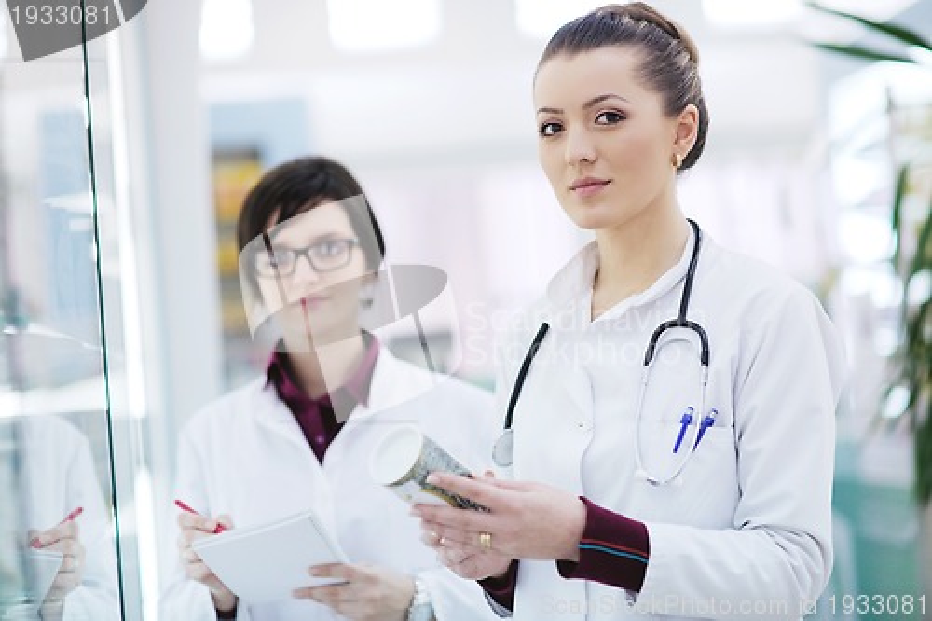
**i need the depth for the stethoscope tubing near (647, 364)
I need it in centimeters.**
About 173.1 centimeters.

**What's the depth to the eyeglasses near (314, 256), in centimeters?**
The depth is 207.0 centimeters.

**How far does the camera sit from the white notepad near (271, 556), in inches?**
72.6 inches or so.

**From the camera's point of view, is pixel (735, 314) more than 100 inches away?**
nope

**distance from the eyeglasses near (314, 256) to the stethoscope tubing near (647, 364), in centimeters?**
It comes to 52.7 centimeters.

